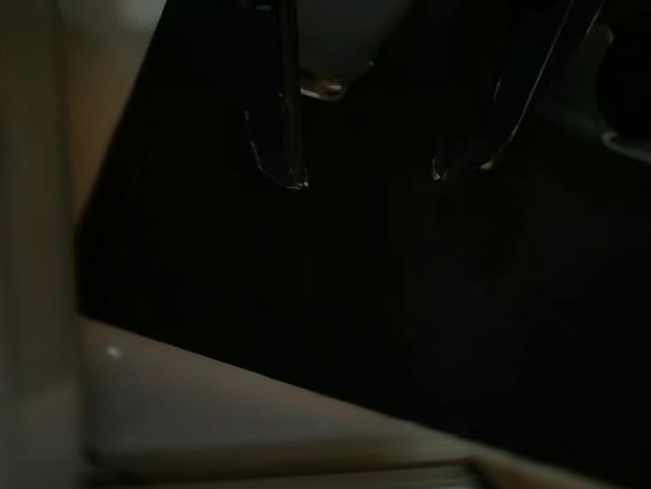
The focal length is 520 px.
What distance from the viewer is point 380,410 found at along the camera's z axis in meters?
0.635

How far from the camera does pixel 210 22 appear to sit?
0.217 ft

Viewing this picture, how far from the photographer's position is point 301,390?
62.2 centimetres

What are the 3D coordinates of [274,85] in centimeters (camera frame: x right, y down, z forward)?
(-0.8, -2.3, 7.6)

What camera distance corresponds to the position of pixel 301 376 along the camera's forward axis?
2.036 feet

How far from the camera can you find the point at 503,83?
7.6cm

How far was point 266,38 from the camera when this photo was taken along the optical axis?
0.069 m

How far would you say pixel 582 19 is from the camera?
0.067 m

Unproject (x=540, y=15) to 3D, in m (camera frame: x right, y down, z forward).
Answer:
(0.028, -0.030, 0.067)

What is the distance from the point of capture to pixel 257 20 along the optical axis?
67mm

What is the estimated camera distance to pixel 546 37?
0.068 metres
